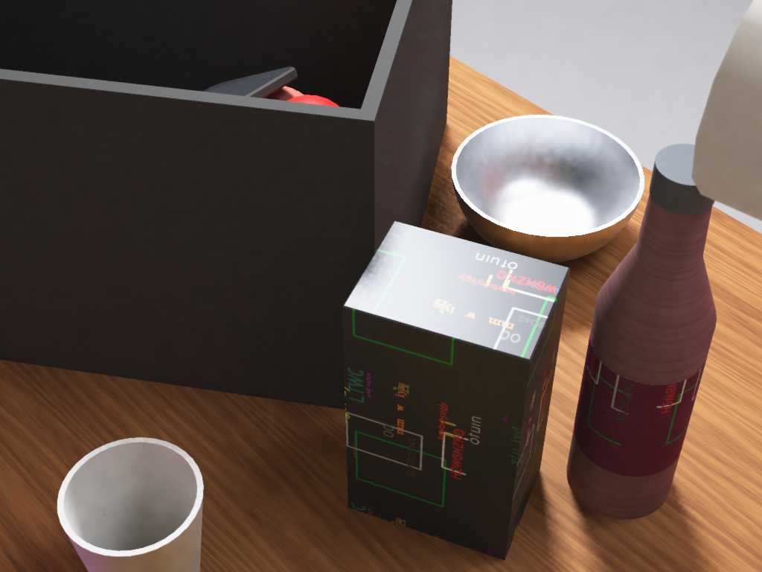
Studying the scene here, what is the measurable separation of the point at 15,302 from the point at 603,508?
36.6 cm

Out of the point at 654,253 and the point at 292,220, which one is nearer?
the point at 654,253

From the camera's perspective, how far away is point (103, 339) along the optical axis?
0.741 m

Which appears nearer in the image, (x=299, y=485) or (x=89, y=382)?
(x=299, y=485)

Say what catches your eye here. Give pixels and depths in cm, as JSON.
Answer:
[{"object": "bottle", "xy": [646, 352], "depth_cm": 59.3}]

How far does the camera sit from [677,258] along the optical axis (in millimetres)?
567

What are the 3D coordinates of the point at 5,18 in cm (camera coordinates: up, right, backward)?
(20.8, -29.3, -95.3)

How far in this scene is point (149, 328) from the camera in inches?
28.60

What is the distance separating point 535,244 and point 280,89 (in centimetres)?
19.6

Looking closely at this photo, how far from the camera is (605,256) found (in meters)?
0.843

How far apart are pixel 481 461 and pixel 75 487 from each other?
204mm

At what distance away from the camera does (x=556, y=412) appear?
0.744m

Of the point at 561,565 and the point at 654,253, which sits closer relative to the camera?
the point at 654,253

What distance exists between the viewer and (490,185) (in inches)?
34.38

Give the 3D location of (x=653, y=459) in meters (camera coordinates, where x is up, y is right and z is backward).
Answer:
(-0.093, 0.145, -0.651)

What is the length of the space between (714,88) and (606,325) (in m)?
0.297

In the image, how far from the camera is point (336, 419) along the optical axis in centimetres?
74.0

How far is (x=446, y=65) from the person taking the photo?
35.20 inches
